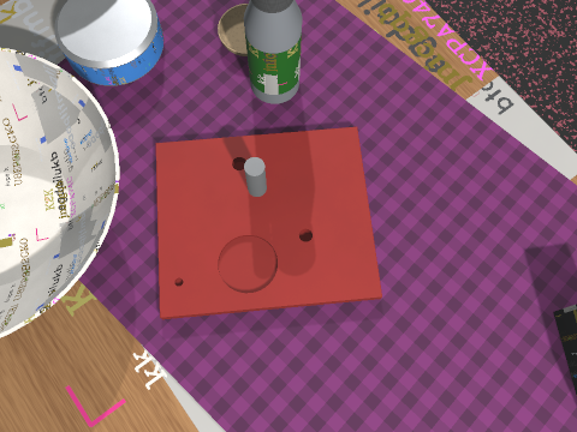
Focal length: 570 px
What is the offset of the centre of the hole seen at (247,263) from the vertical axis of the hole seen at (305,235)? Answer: ~1.9 inches
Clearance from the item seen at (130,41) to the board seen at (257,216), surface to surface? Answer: ~2.6 inches
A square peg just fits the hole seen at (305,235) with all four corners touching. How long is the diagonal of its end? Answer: ~0.4 inches
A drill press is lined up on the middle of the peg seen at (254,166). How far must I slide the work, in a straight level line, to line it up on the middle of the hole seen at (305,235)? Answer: ~2.1 inches
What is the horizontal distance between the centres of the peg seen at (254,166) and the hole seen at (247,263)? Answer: ~2.4 inches
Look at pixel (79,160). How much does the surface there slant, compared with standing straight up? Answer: ~46 deg
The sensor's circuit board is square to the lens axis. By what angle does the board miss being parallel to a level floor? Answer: ~18 deg
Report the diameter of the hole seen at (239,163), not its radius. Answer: ~0.5 inches
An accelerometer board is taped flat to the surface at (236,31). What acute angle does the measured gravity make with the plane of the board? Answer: ~90 deg
